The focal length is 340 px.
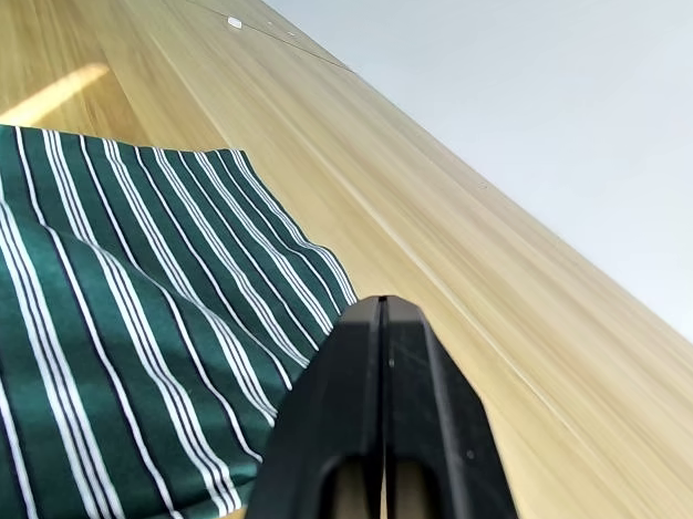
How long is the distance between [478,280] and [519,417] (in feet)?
0.596

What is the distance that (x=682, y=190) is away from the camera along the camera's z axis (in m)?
0.474

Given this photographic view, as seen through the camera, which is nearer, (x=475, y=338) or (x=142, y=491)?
(x=142, y=491)

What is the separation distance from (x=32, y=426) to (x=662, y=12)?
798 mm

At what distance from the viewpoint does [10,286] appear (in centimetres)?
16.2

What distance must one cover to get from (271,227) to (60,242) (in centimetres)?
14.4

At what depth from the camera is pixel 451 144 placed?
0.725 metres

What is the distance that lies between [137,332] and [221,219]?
0.124m

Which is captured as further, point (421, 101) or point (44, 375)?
point (421, 101)

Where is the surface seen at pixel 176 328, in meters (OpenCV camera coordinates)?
(-0.090, 0.037, 0.179)

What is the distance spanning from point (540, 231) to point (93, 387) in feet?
2.225

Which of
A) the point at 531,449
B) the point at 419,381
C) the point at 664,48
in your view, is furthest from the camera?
the point at 664,48

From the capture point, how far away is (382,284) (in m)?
0.312

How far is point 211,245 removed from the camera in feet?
0.815

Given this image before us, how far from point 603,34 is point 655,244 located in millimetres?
338

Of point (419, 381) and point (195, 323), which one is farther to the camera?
point (195, 323)

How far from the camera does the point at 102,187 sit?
0.239 metres

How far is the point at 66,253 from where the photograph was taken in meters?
0.181

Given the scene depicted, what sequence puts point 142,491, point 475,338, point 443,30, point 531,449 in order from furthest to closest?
point 443,30 > point 475,338 > point 531,449 > point 142,491

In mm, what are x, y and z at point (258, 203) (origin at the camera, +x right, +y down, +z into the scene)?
(-80, -51, 312)

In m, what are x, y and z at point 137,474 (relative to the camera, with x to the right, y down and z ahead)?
(-0.086, 0.088, 0.135)

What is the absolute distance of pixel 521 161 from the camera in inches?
24.90

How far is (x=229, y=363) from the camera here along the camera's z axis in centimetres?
17.7
